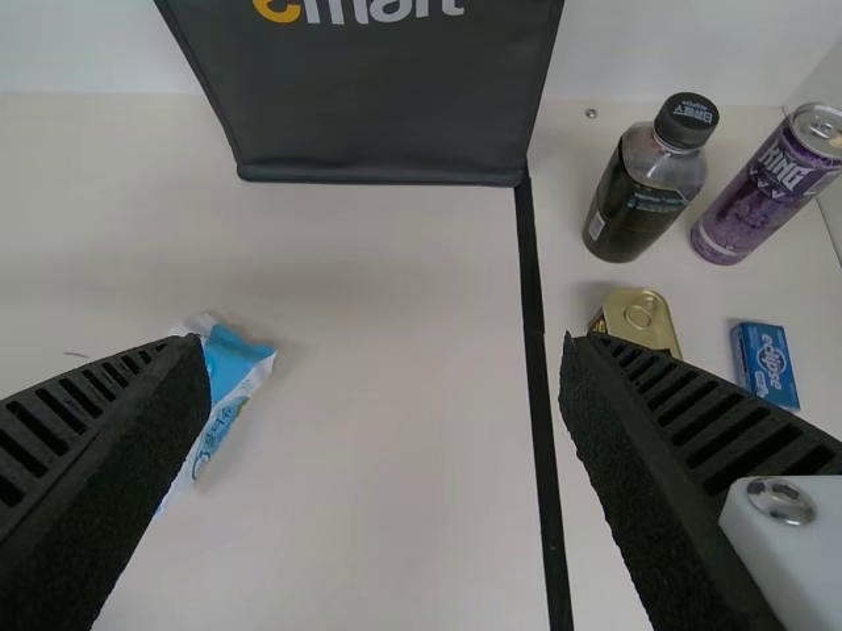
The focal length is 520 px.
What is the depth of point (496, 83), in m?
0.43
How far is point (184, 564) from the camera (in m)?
0.39
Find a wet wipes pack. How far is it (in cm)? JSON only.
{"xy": [238, 364], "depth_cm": 41.3}
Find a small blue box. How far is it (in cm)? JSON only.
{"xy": [758, 345], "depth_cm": 45.1}
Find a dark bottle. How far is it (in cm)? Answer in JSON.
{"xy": [655, 171], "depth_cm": 39.5}
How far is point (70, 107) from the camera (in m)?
0.58
